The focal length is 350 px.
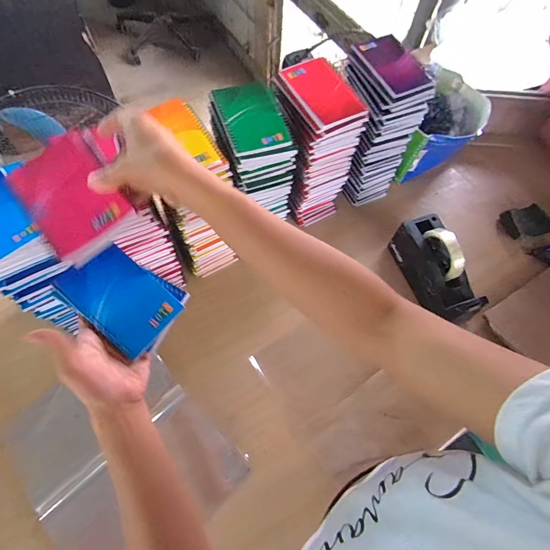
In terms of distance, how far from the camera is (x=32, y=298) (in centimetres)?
49.3

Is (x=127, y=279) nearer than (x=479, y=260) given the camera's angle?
Yes

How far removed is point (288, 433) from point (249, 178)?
42.6cm

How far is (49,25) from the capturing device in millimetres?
1671

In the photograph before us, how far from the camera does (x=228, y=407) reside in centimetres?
60.3

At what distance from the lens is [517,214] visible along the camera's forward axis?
78.5 centimetres

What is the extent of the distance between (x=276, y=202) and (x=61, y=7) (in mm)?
1810

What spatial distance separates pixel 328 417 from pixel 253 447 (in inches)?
5.51

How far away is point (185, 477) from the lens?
0.722m

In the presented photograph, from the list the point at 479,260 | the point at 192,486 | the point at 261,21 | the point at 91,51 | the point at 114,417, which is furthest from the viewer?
the point at 261,21

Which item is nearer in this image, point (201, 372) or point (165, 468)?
point (165, 468)

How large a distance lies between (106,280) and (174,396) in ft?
0.924

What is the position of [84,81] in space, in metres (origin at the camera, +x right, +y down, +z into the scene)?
(-1.031, -1.044, 1.901)

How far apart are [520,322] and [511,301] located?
5.4 centimetres

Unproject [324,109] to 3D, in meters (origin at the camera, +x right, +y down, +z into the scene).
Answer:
(0.073, -0.243, 0.515)

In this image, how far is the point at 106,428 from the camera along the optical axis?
0.351m

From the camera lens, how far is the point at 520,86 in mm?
1151

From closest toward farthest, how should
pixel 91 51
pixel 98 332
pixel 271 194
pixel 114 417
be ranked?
pixel 114 417, pixel 98 332, pixel 271 194, pixel 91 51

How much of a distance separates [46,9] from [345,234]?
1.868m

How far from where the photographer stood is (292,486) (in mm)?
573

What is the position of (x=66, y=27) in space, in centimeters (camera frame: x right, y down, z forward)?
(-100.6, -119.6, 170.1)

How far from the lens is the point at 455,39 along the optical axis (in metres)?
1.175

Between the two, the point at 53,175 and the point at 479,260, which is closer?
the point at 53,175
